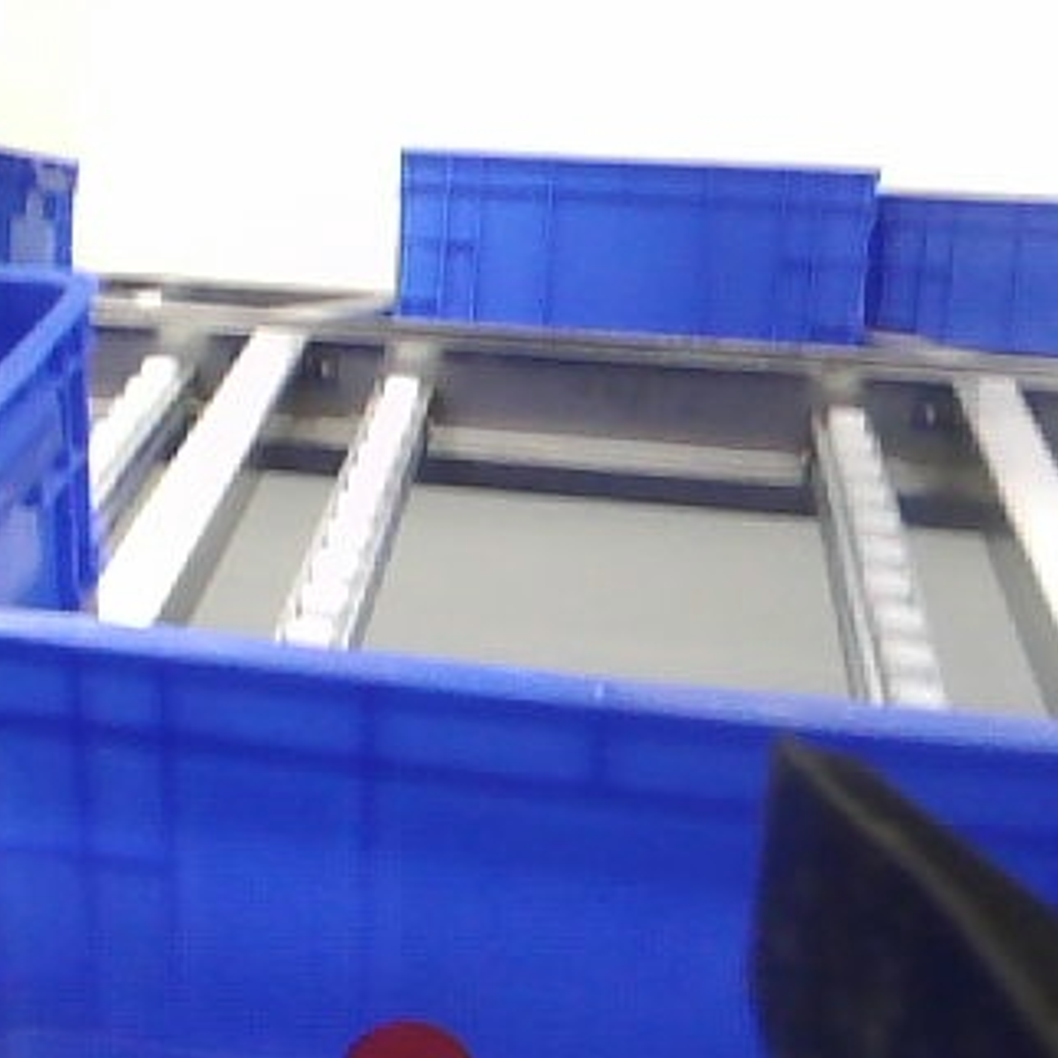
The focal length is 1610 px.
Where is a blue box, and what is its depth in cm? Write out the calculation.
Location: (566, 244)
Edges: (403, 237), (865, 258)
Size in pixels = √((865 - 403)² + (258 - 237)²) = 462 px
Physical size ≈ 41.2 cm
Distance = focal length · physical size / size in pixels = 1610 · 41.2 / 462 = 143.6 cm
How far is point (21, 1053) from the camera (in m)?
0.553
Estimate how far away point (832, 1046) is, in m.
0.103
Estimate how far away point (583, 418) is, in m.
1.148
